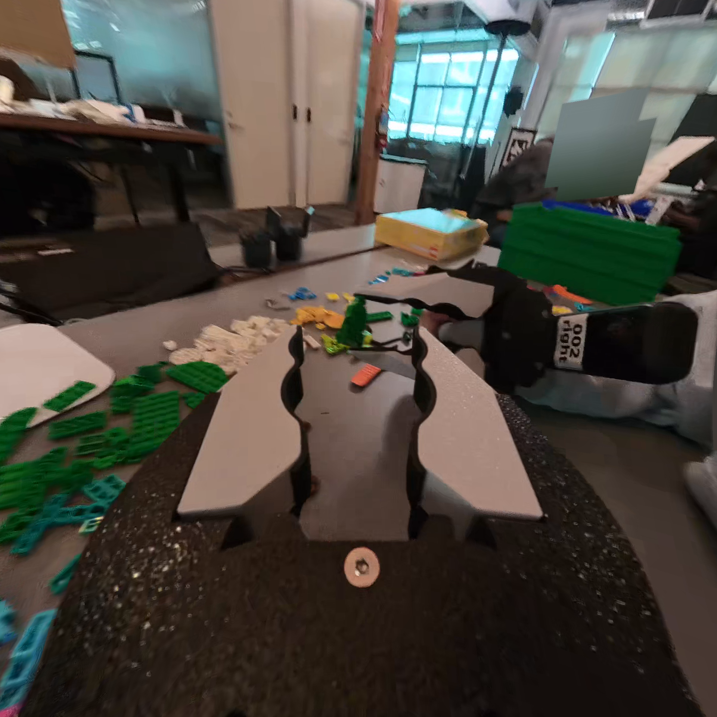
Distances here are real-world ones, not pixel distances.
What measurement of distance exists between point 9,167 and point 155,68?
2.493 metres

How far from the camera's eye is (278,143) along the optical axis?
3.991 m

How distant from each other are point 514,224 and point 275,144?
14.507 feet

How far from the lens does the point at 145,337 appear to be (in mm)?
333

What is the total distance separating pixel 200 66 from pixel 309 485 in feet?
15.067

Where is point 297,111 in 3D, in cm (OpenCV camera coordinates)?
(-79.4, -321.3, 391.3)

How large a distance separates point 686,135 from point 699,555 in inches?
256.98

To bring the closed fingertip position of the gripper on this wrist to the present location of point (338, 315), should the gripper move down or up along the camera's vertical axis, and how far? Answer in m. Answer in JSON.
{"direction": "up", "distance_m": 0.043}

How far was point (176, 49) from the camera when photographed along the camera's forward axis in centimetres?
291.5

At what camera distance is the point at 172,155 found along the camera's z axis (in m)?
1.374

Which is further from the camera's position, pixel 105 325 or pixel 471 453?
pixel 105 325

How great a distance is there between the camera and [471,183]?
2162 millimetres

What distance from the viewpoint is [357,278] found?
1.812 feet

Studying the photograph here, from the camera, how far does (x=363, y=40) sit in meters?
4.204

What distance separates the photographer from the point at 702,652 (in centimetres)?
16.2

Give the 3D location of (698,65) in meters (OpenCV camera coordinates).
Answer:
(4.719, -4.061, 4.175)

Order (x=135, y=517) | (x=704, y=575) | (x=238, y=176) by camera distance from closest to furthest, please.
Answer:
(x=135, y=517) → (x=704, y=575) → (x=238, y=176)

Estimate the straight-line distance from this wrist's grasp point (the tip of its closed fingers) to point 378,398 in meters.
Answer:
0.155

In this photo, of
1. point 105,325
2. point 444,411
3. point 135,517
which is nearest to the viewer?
point 135,517

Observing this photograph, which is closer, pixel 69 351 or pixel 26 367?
pixel 26 367

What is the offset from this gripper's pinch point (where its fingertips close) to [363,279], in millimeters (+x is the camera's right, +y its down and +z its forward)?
(9, -130, 398)

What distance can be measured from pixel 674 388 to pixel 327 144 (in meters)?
5.387

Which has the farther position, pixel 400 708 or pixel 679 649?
pixel 679 649

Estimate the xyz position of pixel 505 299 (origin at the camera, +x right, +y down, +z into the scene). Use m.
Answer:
(0.106, -0.043, 0.219)

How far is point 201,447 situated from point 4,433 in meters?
0.253

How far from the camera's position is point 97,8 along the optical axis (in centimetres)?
246.7

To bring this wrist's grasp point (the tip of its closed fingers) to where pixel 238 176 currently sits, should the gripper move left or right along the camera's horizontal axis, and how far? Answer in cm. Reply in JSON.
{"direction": "left", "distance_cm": 150.7}
